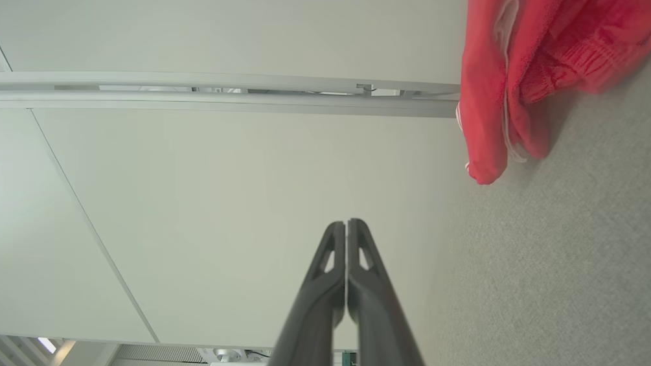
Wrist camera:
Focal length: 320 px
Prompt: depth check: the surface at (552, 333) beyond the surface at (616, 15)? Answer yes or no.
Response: yes

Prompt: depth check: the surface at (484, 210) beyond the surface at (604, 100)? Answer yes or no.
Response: yes

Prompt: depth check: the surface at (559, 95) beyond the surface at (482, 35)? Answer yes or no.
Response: yes

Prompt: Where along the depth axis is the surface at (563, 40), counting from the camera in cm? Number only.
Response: 15.6

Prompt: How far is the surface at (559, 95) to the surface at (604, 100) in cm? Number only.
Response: 4.0

